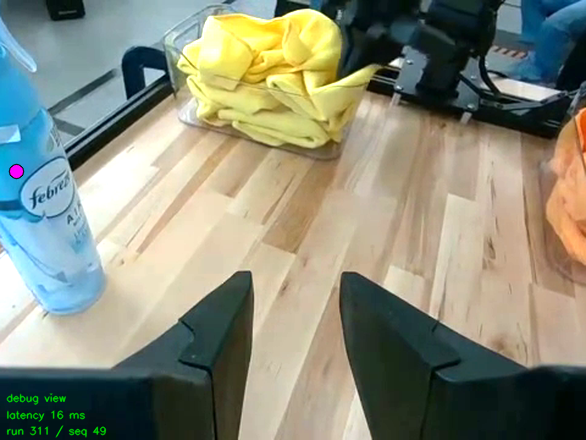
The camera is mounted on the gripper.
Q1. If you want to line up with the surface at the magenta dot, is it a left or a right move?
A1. left

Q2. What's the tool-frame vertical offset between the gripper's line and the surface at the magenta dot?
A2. up by 0.007 metres

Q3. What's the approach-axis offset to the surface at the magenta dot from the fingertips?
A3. approx. 0.124 metres

